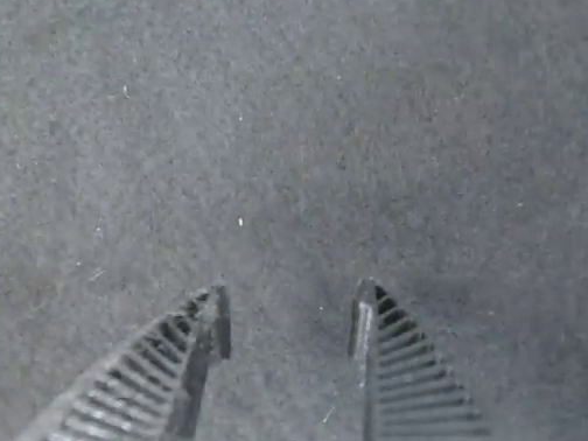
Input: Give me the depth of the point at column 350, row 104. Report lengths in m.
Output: I'd estimate 0.139 meters.
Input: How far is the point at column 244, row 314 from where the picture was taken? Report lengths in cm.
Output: It's 14.3 centimeters away.
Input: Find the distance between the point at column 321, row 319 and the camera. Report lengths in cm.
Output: About 14.1 centimeters.
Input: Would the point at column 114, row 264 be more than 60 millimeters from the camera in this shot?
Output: Yes.
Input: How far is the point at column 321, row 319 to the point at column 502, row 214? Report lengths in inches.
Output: They're about 2.1 inches apart.
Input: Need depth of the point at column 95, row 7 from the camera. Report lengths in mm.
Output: Maybe 144 millimeters.
